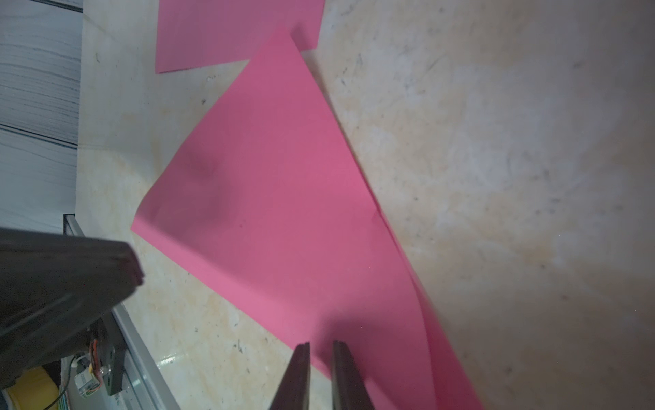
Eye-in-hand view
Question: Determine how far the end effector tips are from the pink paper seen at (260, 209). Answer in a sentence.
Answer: The pink paper seen at (260, 209) lies roughly 0.065 metres from the fingertips.

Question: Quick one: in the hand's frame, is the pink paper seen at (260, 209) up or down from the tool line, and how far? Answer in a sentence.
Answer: The up/down offset of the pink paper seen at (260, 209) from the tool axis, in gripper coordinates, is 0.040 metres up.

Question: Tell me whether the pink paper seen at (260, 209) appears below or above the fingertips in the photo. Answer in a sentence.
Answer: The pink paper seen at (260, 209) appears above the fingertips in the photo.

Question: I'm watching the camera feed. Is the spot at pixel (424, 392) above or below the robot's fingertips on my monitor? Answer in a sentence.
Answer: The spot at pixel (424, 392) appears below the robot's fingertips in the picture.

